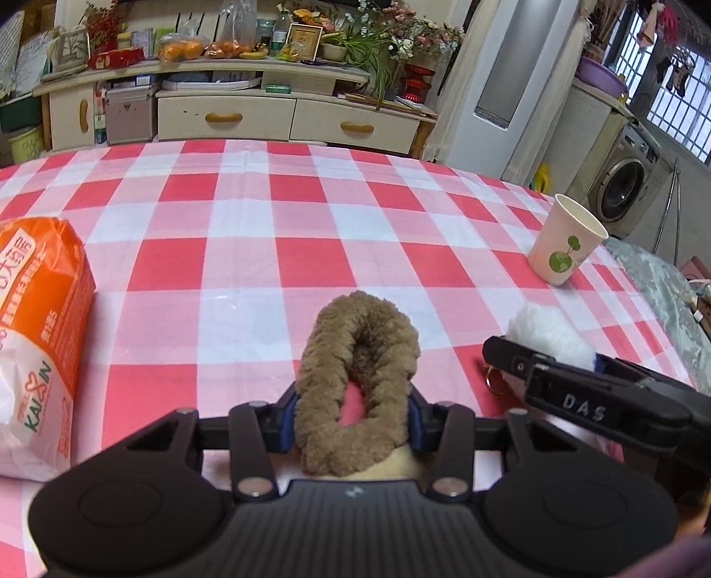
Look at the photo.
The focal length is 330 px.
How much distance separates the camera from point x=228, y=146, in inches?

Maybe 13.0 in.

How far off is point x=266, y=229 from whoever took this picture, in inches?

Looks like 9.6 in.

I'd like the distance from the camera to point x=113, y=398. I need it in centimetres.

Roughly 13.0 cm.

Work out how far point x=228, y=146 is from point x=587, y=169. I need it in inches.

It's about 66.5 in.

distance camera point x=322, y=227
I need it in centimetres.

About 26.4 cm from the camera.

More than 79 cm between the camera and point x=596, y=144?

Yes

